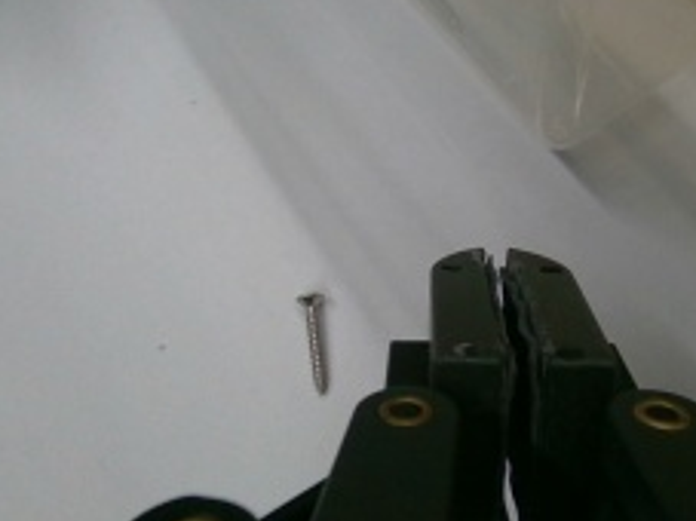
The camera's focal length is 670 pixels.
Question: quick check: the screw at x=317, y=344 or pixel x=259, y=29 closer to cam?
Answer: screw at x=317, y=344

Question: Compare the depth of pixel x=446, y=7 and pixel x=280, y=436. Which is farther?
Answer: pixel x=446, y=7

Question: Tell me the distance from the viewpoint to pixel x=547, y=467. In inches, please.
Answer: 2.9

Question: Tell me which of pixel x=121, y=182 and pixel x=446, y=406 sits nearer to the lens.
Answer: pixel x=446, y=406

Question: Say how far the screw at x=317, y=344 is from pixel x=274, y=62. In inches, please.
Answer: 3.5

